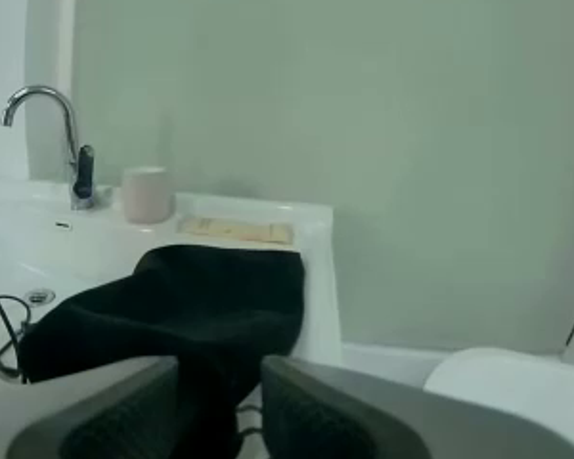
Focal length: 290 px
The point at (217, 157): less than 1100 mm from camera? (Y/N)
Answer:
Y
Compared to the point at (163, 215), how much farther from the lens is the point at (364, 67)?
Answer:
Around 86 mm deeper.
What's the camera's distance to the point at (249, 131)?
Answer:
Somewhere near 633 mm.
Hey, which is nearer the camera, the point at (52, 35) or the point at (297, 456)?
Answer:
That would be the point at (297, 456).
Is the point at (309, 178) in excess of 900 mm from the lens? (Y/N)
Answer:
N
